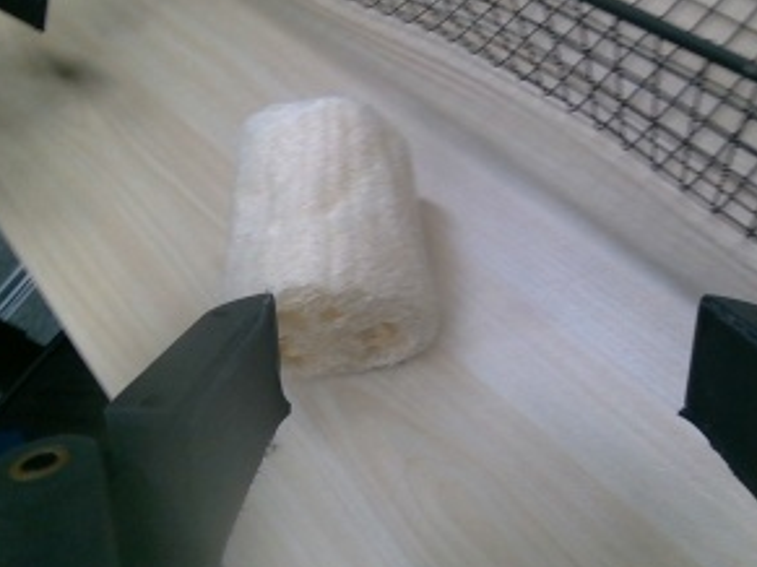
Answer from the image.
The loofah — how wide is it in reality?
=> 6.0 centimetres
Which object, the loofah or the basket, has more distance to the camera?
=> The basket
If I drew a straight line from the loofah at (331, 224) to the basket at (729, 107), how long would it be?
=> 14.5 centimetres
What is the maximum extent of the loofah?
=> 9.2 centimetres
